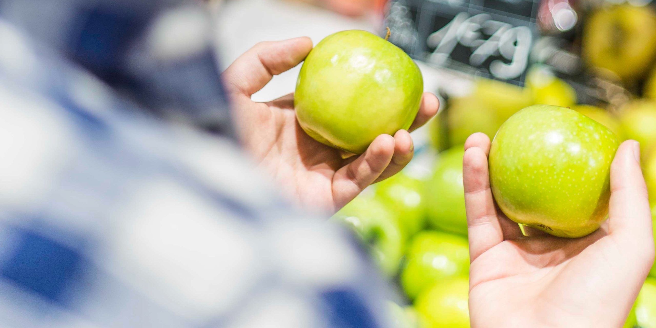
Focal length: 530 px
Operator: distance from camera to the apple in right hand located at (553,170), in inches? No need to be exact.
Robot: Looks like 11 in.
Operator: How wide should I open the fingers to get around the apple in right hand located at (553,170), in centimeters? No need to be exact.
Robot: Approximately 8 cm.
